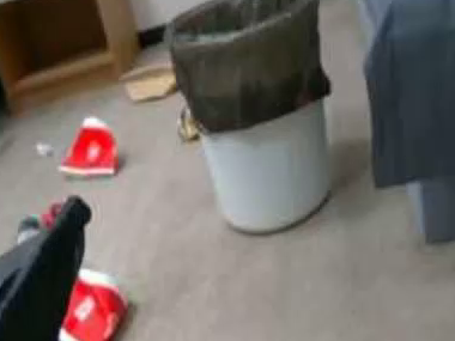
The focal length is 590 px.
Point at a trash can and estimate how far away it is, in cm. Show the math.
Pixel: (253, 79)
Endpoints: (196, 123), (330, 90)
Size in the image = √((330 − 196)² + (123 − 90)²) = 138 px
Real size ≈ 21.1 cm
Distance = focal length × real size / size in the image = 590 × 21.1 / 138 = 90.2 cm
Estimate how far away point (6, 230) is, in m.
1.239
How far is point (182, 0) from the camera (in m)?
2.107
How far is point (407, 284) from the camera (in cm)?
78.5
